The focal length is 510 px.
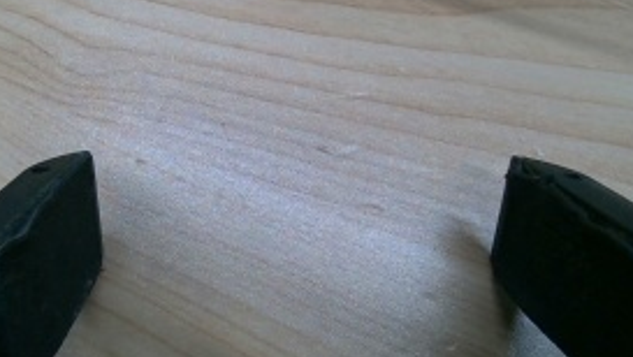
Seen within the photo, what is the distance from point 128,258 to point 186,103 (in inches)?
1.52

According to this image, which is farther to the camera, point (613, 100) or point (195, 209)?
point (613, 100)

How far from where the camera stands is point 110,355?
9.0 cm

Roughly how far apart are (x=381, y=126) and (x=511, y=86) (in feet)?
0.114

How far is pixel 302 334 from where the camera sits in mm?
96

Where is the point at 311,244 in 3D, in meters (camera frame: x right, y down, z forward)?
(-0.001, 0.013, 0.104)

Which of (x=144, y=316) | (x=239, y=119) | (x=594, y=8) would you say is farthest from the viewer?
(x=594, y=8)

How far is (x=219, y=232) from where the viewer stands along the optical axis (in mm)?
103

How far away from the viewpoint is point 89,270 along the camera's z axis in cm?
8.5

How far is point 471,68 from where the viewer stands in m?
0.128

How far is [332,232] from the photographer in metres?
0.106

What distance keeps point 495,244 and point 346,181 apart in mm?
32

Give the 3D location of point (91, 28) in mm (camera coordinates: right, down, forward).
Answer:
(-57, -38, 122)

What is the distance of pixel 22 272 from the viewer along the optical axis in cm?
5.8

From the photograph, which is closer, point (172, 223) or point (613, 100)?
point (172, 223)

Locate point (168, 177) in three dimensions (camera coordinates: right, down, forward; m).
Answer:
(-0.032, 0.000, 0.107)

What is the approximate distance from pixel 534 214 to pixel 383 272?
3.1cm

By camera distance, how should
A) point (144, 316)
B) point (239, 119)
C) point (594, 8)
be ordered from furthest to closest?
point (594, 8), point (239, 119), point (144, 316)

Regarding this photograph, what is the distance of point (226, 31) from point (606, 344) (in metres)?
0.101

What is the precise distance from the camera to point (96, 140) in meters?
0.108

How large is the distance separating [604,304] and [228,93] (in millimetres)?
83

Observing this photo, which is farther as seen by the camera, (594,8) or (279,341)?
(594,8)

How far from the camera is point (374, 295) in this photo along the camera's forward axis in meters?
0.101
